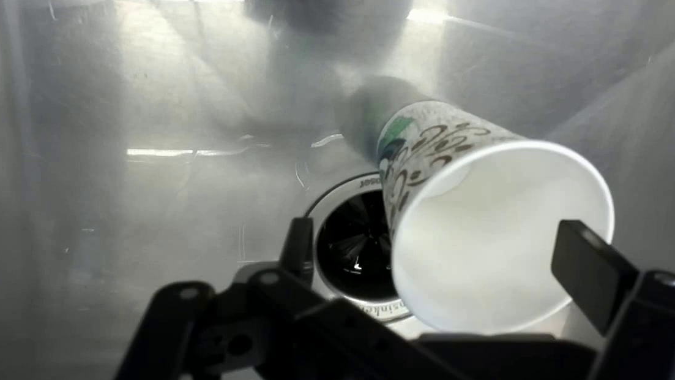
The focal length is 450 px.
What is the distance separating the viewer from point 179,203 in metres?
0.271

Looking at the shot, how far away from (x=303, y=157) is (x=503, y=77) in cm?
12.6

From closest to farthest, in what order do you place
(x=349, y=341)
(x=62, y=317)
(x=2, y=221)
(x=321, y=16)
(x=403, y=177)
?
(x=349, y=341)
(x=403, y=177)
(x=321, y=16)
(x=2, y=221)
(x=62, y=317)

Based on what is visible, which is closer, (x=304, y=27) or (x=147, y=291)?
(x=304, y=27)

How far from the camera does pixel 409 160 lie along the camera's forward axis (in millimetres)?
189

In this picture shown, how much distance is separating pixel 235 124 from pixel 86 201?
0.323 feet

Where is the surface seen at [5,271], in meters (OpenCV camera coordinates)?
(-0.200, 0.049, 0.276)

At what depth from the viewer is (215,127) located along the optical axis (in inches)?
10.05

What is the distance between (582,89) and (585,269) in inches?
6.67

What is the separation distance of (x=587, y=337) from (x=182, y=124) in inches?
13.05

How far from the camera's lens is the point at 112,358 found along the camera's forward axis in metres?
0.309

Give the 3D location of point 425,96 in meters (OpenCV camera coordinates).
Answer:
(0.051, -0.054, 0.260)

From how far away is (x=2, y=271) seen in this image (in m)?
0.275

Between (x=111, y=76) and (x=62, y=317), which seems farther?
(x=62, y=317)

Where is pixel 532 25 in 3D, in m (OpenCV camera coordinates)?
(0.110, -0.092, 0.249)

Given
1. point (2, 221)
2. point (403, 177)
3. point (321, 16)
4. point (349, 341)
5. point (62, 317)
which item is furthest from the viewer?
point (62, 317)

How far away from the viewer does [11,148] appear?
0.248m

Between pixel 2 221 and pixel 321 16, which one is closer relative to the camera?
pixel 321 16

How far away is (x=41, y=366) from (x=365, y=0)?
312 millimetres

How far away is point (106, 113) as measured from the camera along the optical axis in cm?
24.6

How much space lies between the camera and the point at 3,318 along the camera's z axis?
28.8cm

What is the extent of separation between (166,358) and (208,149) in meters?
0.186

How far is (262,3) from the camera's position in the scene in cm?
23.2
